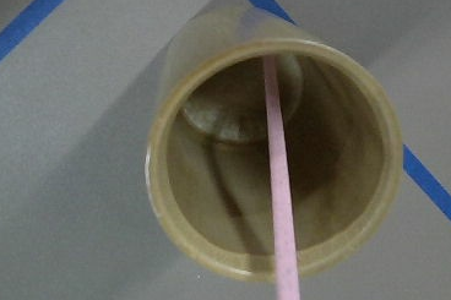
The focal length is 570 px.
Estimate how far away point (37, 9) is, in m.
0.284
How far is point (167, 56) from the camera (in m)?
0.289
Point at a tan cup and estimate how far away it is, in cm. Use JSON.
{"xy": [229, 232], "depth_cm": 20.4}
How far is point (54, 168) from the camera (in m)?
0.303
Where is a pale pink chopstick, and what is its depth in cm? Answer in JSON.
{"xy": [287, 277], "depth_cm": 15.2}
